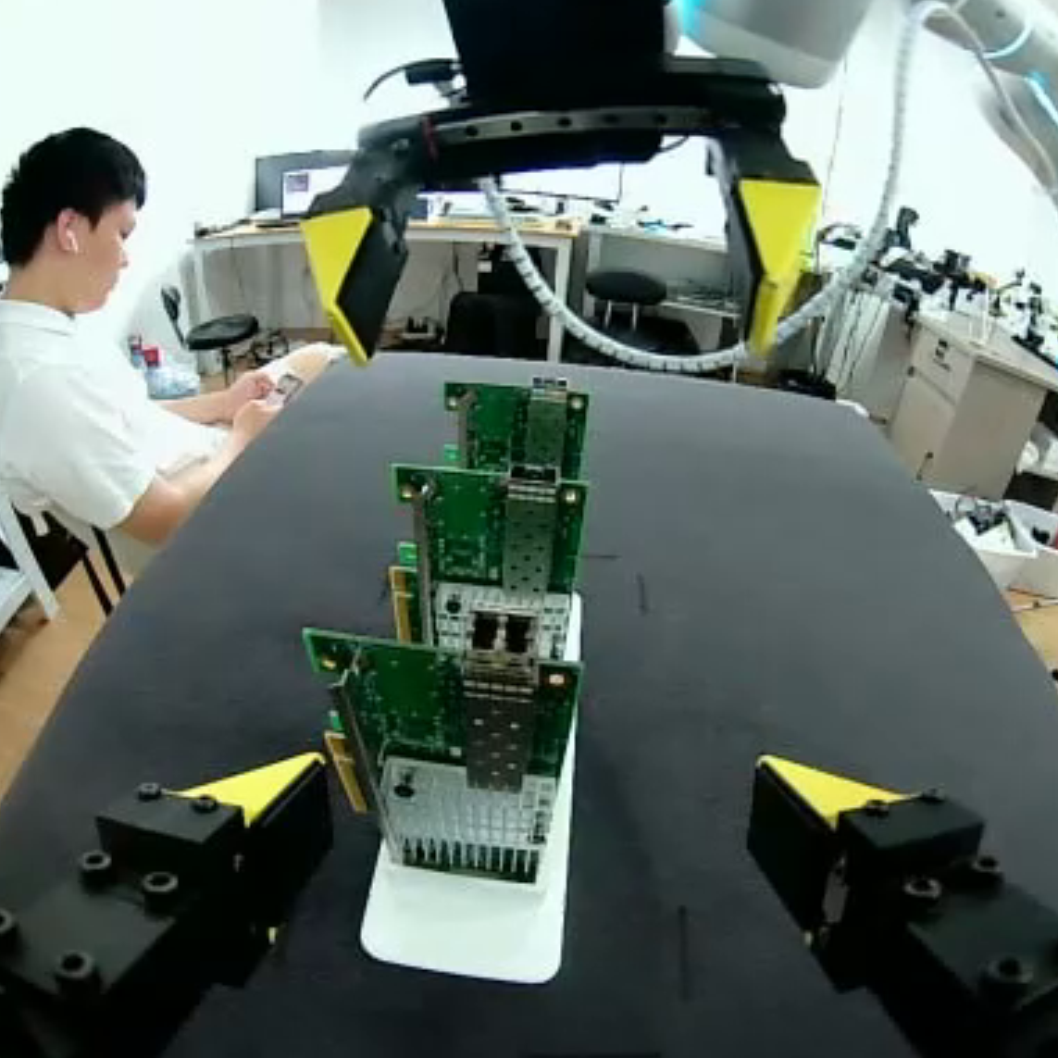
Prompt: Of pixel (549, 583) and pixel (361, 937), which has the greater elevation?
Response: Pixel (549, 583).

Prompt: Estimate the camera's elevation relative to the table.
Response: 24.7 centimeters.

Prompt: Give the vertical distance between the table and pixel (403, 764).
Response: 10.6 centimeters.

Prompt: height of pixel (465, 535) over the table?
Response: 12.5 centimeters.

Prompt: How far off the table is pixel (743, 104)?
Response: 27.7 centimeters.

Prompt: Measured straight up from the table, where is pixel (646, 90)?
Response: 27.7 centimeters.

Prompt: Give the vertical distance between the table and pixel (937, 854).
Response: 18.0 centimeters.

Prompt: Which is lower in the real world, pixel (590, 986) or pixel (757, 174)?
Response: Pixel (590, 986).

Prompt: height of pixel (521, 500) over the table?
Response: 14.6 centimeters.

